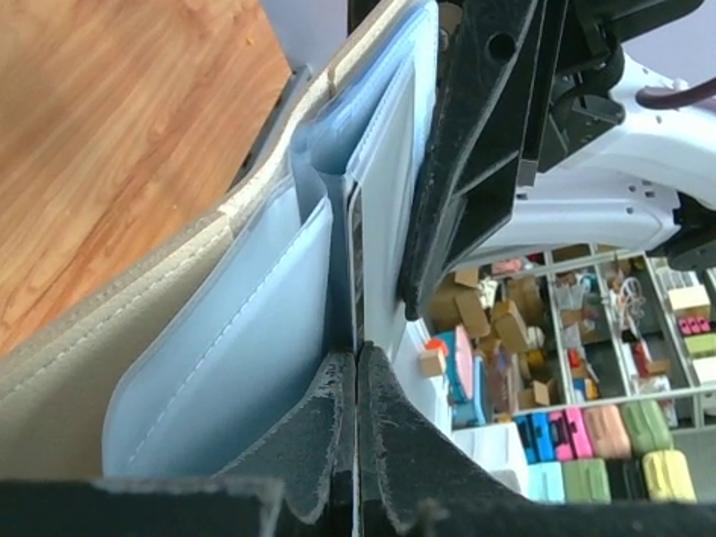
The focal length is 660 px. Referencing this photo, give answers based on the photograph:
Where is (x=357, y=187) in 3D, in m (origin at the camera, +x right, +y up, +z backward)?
(0.000, 0.015, -0.123)

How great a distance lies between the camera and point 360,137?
0.123 meters

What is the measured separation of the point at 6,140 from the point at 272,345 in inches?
10.54

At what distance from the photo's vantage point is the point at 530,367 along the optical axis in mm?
4917

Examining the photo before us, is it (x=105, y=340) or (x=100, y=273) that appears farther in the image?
(x=100, y=273)

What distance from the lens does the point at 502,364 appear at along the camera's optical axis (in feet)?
14.870

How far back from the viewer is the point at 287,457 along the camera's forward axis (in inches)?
3.28

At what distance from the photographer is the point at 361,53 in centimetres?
12.9

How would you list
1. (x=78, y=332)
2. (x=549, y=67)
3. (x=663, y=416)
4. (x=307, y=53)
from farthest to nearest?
(x=663, y=416), (x=307, y=53), (x=549, y=67), (x=78, y=332)

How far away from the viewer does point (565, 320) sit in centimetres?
502.3

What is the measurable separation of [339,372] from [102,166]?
0.308m

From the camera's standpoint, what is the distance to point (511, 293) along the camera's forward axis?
516.9 cm

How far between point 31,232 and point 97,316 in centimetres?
26.2

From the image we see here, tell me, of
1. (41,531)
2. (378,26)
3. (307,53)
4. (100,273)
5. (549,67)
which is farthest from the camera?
(307,53)

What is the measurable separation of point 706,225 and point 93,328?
486 mm

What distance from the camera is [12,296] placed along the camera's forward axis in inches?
11.81

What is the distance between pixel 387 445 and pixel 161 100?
0.417m

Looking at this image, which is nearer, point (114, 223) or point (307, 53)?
point (114, 223)

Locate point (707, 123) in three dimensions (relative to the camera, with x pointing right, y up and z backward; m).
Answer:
(0.217, 0.090, -0.403)

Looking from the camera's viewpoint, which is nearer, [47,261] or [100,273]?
[47,261]

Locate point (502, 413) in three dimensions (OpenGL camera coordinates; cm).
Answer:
(97.2, -97.3, -437.9)

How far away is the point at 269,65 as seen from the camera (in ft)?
2.132

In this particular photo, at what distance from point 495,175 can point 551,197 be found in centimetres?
27.1
